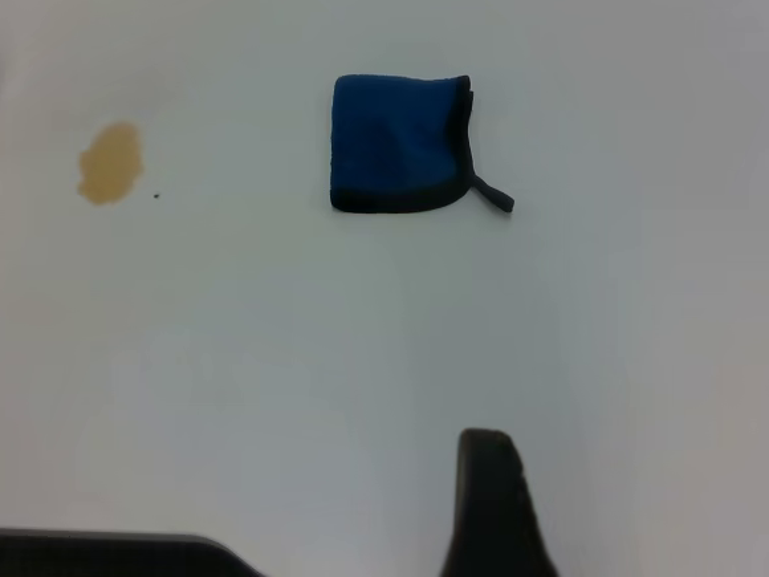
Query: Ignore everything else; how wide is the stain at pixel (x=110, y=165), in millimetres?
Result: ~48 millimetres
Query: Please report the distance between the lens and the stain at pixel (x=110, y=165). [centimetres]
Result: ~61.6 centimetres
